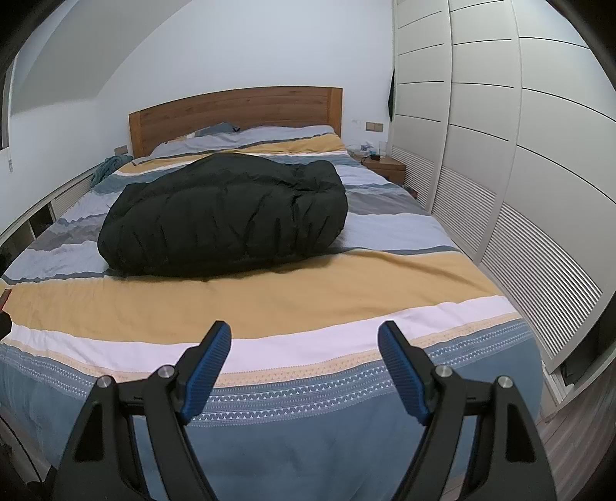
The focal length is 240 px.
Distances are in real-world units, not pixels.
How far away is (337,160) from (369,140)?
34.77 inches

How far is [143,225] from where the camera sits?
36.1cm

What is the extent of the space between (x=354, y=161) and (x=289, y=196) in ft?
3.158

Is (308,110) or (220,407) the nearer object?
(220,407)

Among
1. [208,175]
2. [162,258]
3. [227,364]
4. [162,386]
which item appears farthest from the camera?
[208,175]

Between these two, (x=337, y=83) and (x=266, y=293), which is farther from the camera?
(x=337, y=83)

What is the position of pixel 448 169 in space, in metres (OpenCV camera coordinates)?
(0.878, -0.554, 1.185)

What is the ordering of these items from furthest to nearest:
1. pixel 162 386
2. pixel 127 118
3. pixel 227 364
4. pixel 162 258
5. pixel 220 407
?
pixel 127 118 > pixel 162 258 > pixel 227 364 > pixel 220 407 > pixel 162 386

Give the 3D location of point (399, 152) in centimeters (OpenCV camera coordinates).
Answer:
(78.8, -89.2, 171.7)

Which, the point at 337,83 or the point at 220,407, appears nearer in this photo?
the point at 220,407

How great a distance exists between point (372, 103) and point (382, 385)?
2.064m

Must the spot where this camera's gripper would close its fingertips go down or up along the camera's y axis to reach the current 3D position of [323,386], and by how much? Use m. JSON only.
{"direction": "down", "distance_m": 0.114}

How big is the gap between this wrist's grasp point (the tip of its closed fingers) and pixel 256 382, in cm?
17.6

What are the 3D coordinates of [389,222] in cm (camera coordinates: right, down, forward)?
(22.5, -9.9, 59.9)

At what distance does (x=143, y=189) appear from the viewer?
0.487 m

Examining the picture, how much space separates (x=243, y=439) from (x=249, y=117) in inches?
75.78

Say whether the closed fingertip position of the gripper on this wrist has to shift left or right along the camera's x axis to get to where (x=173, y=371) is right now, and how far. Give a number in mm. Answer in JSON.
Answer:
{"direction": "left", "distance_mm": 49}

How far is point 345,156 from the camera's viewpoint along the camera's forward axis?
133.1 centimetres

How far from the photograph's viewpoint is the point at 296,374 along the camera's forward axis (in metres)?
0.266

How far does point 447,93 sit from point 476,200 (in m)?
0.694

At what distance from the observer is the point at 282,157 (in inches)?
49.85

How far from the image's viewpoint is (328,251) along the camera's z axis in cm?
47.3

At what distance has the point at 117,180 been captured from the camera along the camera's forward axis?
1032 mm

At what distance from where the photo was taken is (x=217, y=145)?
4.641 feet

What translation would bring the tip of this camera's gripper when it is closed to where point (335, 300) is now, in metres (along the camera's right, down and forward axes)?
(0.046, 0.028, 0.241)

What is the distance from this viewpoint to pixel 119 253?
359mm

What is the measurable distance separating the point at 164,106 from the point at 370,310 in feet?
6.790
